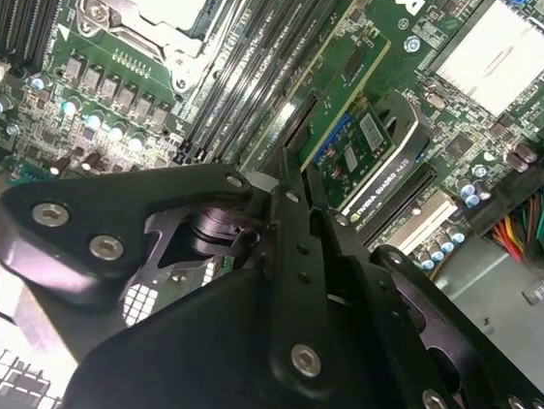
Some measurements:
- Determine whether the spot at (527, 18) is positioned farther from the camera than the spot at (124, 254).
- yes
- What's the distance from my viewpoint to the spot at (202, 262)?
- 11.2cm
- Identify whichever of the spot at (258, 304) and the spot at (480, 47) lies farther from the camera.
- the spot at (480, 47)
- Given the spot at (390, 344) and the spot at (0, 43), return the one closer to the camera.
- the spot at (390, 344)
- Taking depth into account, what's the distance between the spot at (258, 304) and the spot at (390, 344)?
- 2.8cm
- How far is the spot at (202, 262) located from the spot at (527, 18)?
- 18.8cm
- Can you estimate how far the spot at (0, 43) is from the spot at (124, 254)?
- 19.6cm
